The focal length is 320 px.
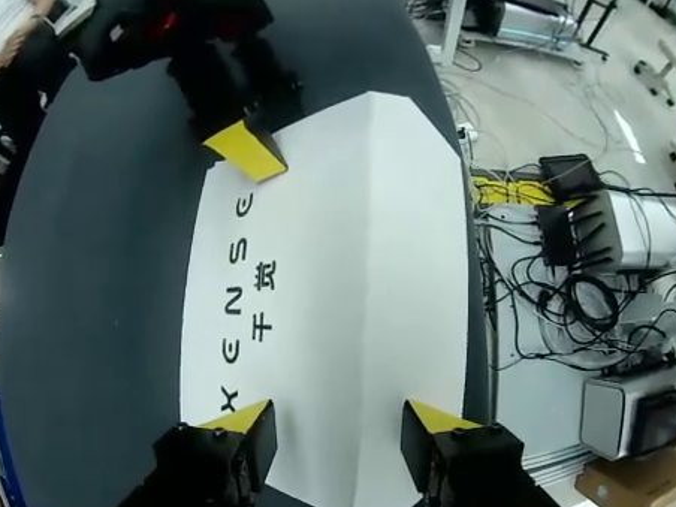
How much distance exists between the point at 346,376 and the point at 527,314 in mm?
904

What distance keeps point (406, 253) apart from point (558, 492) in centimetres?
126.9

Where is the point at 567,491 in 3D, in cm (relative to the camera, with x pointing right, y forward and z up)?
(86.1, 66.7, -83.4)

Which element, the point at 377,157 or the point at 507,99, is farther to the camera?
the point at 507,99

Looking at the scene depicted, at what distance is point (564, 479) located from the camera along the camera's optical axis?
68.3cm

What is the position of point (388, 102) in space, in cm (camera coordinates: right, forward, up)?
(2.5, 14.6, 7.7)

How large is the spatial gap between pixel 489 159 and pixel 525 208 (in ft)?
0.842

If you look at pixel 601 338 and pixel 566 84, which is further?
pixel 566 84

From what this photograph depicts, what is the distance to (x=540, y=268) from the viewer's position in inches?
32.68

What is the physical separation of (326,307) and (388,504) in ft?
0.298

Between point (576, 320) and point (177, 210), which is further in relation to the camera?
point (576, 320)

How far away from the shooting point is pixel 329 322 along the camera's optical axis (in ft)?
0.401

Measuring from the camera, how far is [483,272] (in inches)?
35.47

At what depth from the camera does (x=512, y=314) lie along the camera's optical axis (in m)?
0.825

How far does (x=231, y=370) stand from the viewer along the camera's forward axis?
0.148 metres

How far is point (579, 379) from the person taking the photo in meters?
0.726

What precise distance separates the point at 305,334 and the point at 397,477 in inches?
2.90

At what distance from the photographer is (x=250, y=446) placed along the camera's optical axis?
7.8 cm

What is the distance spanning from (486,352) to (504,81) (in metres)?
1.431

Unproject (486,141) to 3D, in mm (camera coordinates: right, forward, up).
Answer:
(564, 1067, 447)

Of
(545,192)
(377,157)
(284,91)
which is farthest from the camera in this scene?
(545,192)

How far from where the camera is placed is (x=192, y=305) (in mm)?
183

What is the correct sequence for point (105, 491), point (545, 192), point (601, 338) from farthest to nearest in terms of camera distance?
point (545, 192), point (601, 338), point (105, 491)
